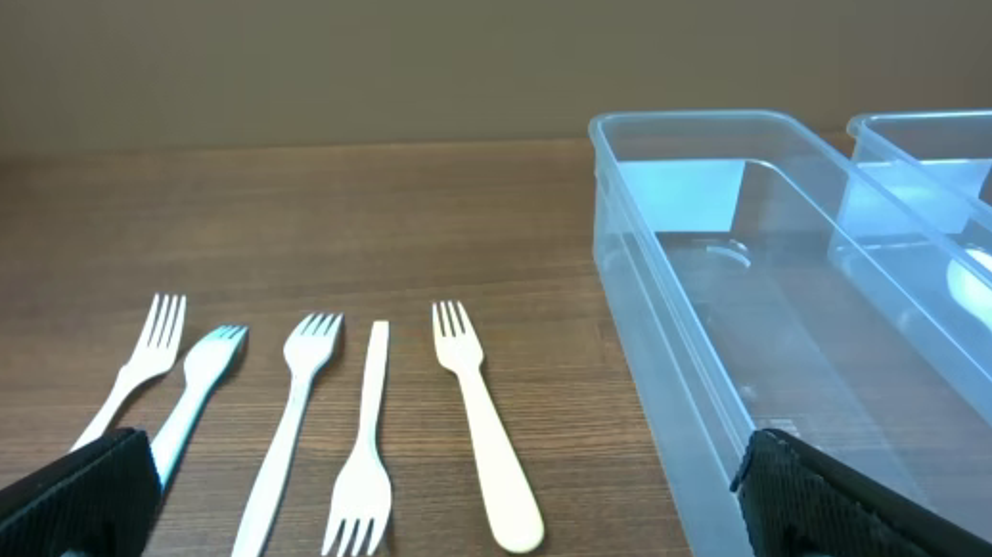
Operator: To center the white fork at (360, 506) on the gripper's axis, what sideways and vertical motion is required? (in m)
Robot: left 0.041 m; down 0.156 m
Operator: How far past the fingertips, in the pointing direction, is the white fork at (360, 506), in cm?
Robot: roughly 12.5 cm
